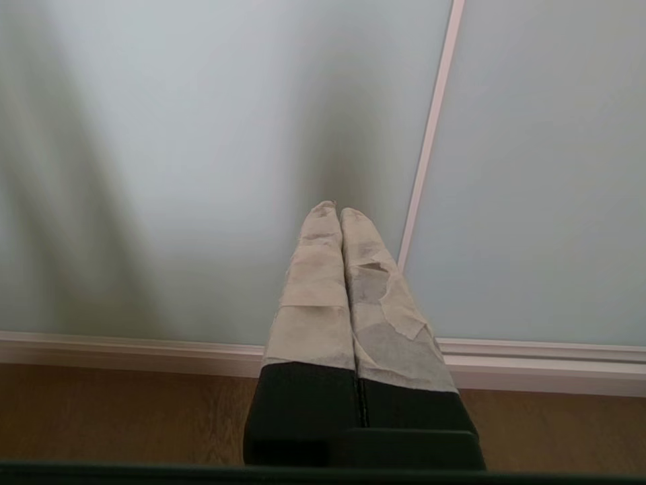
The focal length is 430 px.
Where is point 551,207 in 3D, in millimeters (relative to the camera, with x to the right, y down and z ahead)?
(304, -47, 594)

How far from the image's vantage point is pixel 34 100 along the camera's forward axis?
501 mm

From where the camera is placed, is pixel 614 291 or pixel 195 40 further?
pixel 614 291

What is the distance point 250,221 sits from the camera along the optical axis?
2.031ft

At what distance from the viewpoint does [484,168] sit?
55.7 cm

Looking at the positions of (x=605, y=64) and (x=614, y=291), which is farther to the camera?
(x=614, y=291)

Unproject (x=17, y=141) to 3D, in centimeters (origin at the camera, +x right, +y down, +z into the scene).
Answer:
(-40.2, -13.3, 53.8)

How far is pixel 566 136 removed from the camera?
0.527 metres

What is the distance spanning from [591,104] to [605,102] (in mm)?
14

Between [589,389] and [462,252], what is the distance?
44.7cm

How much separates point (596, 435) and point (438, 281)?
44.8 cm

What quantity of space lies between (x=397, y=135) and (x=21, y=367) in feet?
2.837

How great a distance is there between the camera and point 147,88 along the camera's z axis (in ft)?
1.620

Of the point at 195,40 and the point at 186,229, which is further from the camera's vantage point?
the point at 186,229

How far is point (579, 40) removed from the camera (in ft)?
1.503

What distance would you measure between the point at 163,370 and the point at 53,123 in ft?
1.701

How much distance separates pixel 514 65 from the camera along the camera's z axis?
47.5cm

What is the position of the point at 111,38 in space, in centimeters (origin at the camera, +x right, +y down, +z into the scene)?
(-23.3, -22.5, 45.7)

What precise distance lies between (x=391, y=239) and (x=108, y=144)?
40.6cm

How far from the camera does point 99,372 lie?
0.842 m

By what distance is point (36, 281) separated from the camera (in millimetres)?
714
